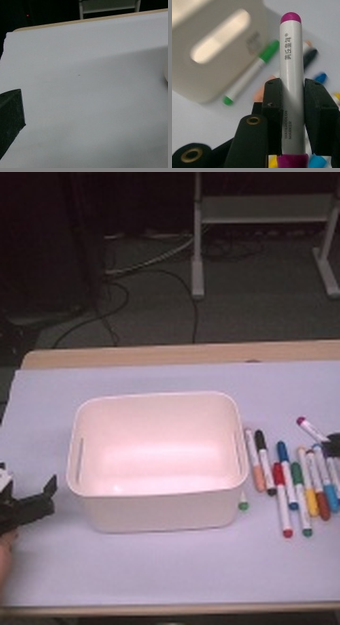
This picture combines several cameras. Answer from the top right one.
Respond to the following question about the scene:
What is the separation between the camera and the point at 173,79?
20.3cm

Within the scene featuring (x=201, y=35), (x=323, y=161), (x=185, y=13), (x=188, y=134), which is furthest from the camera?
(x=188, y=134)

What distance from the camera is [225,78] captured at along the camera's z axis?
26.0 cm

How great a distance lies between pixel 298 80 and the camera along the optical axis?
0.10 meters

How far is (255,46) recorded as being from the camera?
0.26 metres

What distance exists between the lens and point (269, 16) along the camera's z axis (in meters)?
0.34

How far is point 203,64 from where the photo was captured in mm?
211

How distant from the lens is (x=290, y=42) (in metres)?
0.11

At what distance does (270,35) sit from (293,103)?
0.25m

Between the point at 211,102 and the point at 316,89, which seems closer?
the point at 316,89

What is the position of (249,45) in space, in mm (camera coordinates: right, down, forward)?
(-9, -55, 252)

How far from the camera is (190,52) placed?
19.0 cm

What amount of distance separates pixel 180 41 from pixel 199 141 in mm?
150

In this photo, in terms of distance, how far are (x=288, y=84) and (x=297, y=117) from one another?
0.02 meters

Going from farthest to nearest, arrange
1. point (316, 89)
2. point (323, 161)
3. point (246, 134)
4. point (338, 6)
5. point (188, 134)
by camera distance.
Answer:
1. point (338, 6)
2. point (188, 134)
3. point (323, 161)
4. point (316, 89)
5. point (246, 134)

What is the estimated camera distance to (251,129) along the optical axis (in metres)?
0.07

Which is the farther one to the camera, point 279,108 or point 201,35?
point 201,35

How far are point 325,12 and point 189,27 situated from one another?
0.863ft

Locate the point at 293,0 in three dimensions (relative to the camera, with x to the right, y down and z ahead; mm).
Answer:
(79, -174, 352)

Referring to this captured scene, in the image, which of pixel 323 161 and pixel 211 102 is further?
pixel 211 102

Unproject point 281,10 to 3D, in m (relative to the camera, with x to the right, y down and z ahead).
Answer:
(0.052, -0.150, 0.346)

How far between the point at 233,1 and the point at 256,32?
0.07 m

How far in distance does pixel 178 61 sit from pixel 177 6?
0.26 meters
